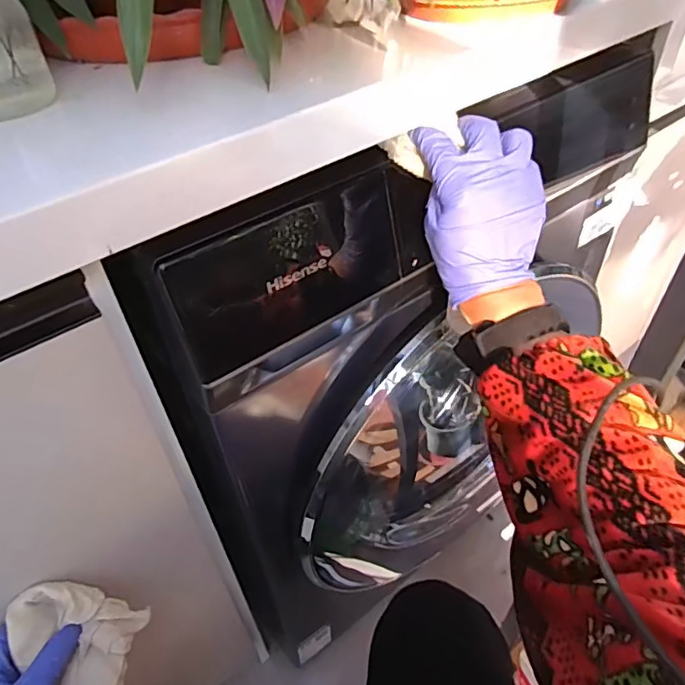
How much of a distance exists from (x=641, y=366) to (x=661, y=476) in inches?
3.61

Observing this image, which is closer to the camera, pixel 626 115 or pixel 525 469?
pixel 525 469

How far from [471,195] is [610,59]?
305mm

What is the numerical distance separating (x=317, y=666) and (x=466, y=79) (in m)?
0.947

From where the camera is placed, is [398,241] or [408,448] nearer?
[398,241]

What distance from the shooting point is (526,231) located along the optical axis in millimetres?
414

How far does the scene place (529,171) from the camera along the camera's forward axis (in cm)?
41.8

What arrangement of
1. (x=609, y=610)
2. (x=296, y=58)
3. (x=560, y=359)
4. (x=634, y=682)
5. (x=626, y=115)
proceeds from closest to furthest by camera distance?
(x=634, y=682)
(x=609, y=610)
(x=560, y=359)
(x=296, y=58)
(x=626, y=115)

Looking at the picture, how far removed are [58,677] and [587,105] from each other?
0.719m

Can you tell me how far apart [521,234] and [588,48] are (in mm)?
251

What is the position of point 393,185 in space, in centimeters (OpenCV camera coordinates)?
(4.1, -12.7, 44.3)

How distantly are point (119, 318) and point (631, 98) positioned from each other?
1.898ft

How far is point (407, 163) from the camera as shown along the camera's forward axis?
44.1 cm

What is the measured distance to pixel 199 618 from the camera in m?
0.807

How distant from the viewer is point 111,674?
1.432 feet

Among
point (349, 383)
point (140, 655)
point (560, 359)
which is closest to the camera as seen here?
point (560, 359)

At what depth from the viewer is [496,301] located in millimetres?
411

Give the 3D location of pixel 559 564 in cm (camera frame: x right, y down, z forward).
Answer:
(13.5, 13.9, 33.7)

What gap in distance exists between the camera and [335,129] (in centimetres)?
37.8

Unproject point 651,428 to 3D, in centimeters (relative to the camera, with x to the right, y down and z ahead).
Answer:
(19.3, 5.4, 34.4)

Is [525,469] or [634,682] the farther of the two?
[525,469]

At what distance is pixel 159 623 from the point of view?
739 mm

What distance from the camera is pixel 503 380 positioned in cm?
38.1
